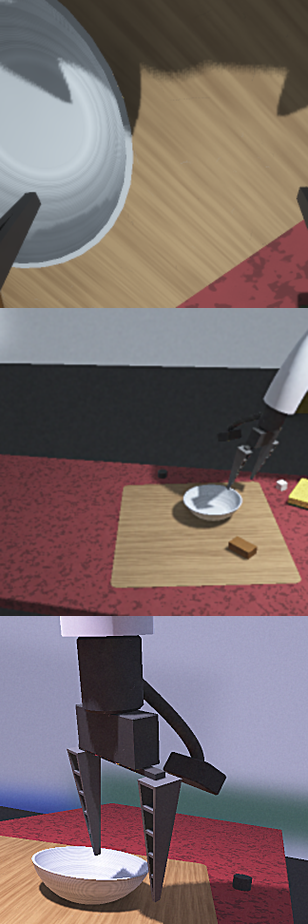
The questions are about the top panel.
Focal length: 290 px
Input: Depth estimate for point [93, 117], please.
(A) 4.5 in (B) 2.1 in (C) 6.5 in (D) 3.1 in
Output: (C) 6.5 in
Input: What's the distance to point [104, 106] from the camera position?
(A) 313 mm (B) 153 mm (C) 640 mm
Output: (B) 153 mm
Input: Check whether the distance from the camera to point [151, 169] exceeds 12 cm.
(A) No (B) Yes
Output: (B) Yes
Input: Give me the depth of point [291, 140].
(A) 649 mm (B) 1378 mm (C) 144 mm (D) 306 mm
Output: (C) 144 mm
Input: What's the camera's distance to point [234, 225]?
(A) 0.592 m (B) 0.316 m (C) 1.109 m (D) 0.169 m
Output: (D) 0.169 m
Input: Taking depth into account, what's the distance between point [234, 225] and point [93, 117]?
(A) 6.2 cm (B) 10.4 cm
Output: (B) 10.4 cm
